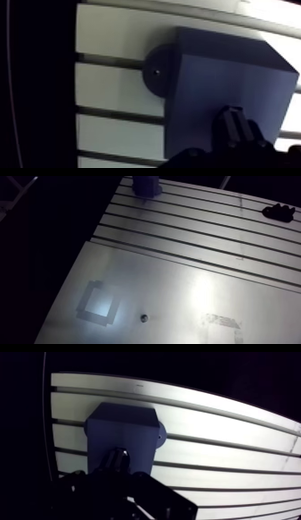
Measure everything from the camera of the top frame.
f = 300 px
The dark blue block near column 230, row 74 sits 16.8 centimetres from the camera.
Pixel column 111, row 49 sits 23.9 centimetres from the camera.
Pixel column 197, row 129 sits 18.4 centimetres from the camera.
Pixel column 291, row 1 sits 21.5 centimetres from the camera.
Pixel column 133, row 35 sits 23.4 centimetres from the camera.
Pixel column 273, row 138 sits 18.4 centimetres from the camera.
